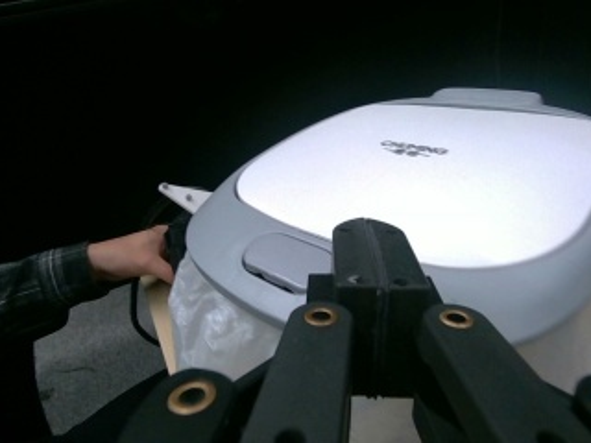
Q: Camera distance of the spot at [567, 137], in m?
A: 0.182
Q: Estimate the camera's range to the lid located at [449, 185]. In m, please.
A: 0.169
Q: Tell me the distance from the viewpoint to the spot at [383, 239]. In m, please.
A: 0.105
Q: Looking at this photo, is the spot at [414, 111] farther from the camera than the spot at [205, 231]? Answer yes or no.
A: Yes.
